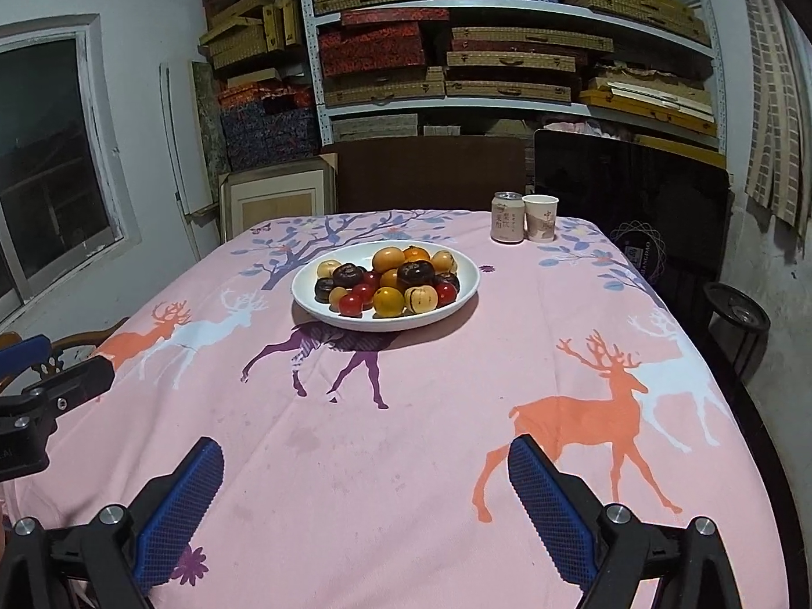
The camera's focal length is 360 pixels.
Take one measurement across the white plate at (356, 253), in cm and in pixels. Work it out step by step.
True span ≈ 25.3 cm
Opposite edges: (291, 286), (477, 286)
Apparent span = 477 - 291 = 186 px
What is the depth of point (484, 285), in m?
0.500
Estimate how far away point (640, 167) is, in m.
0.995
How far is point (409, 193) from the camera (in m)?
1.468
